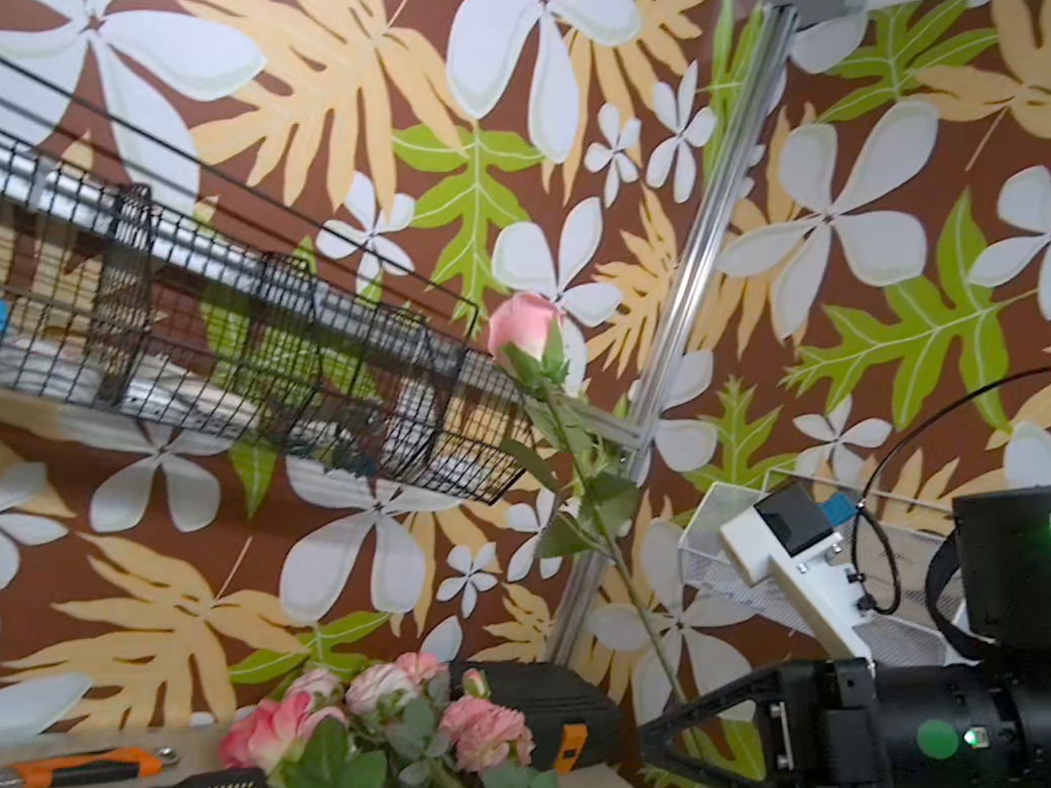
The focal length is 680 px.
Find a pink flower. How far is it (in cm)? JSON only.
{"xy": [488, 731], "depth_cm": 63.4}
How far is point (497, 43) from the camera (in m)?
0.647
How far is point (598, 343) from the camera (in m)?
0.873
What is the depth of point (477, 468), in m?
0.799
